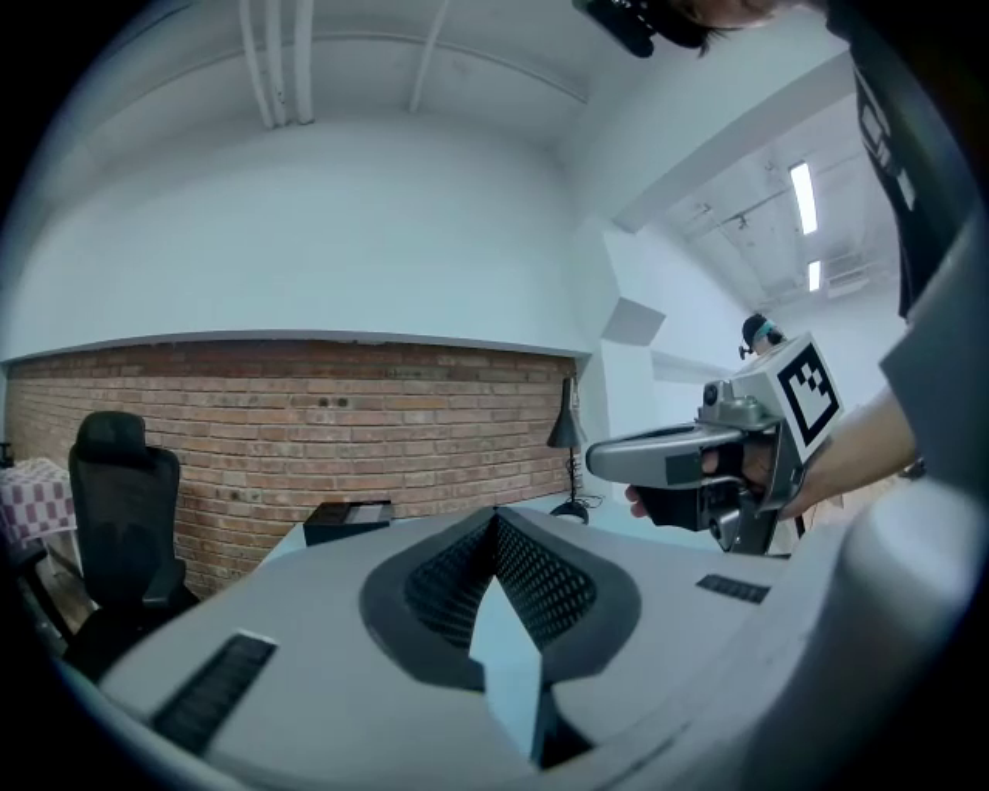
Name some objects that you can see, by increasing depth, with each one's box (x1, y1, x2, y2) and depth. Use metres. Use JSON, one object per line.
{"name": "black box", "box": [303, 501, 393, 547], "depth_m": 0.523}
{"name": "black desk lamp", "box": [547, 377, 589, 524], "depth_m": 0.740}

